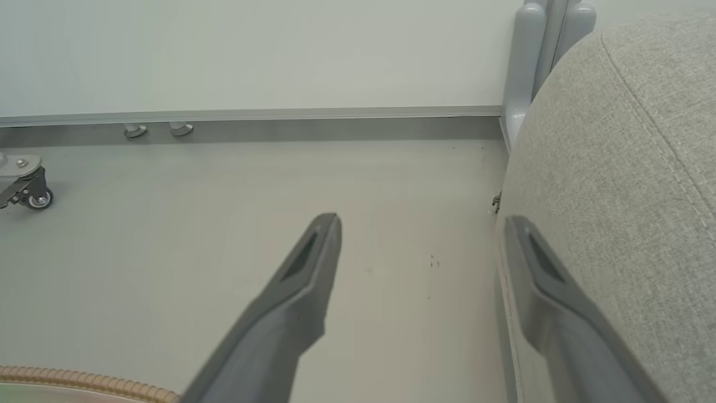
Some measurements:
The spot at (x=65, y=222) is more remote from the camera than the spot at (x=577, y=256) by 440 mm.
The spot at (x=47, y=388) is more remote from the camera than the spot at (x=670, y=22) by 102 mm.
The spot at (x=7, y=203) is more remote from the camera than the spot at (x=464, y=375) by 210 mm.
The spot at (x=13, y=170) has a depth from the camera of 624 mm.
